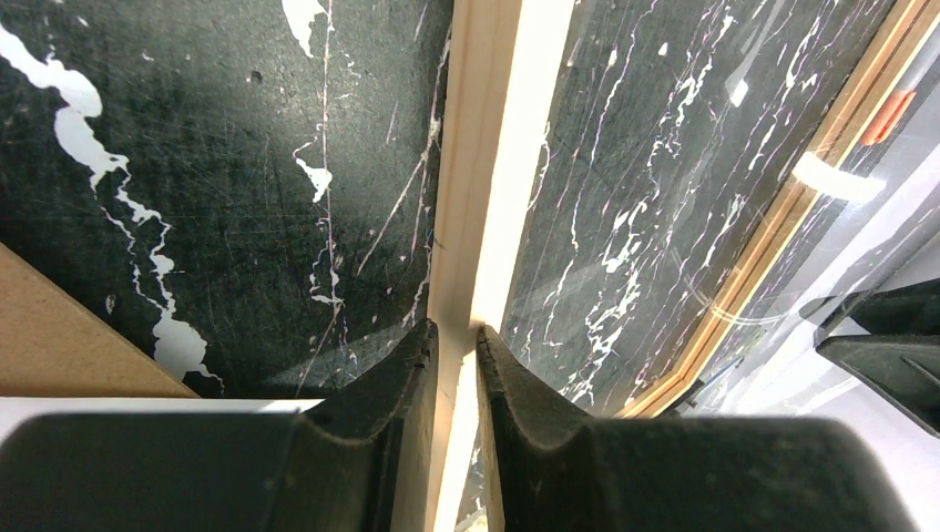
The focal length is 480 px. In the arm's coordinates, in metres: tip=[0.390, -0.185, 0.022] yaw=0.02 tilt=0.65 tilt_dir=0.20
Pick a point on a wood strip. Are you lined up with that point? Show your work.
Wood strip: at (797, 202)
Spot straight below the gripper: (453, 327)
Gap right in the image ≈ 0.330 m
Gap up in the image ≈ -0.098 m, ignoring height (the point only appears above the landing spot because of the viewpoint)
Image right, in the arm's axes = (cos(yaw), sin(yaw)) = (cos(0.02), sin(0.02)) = (1.000, 0.020)
Image up, in the arm's axes = (-sin(yaw), cos(yaw)) = (-0.020, 1.000)
Move = gap right * image right + gap up * image up = 0.330 * (1.000, 0.020) + (-0.098) * (-0.020, 1.000) = (0.332, -0.091) m
Goal = tip + move = (0.390, -0.185) + (0.332, -0.091) = (0.722, -0.276) m
Distance to move = sqrt(0.332^2 + (-0.091)^2) = 0.344 m
Lined up (within 0.02 m)? 0.344 >= 0.02, so no
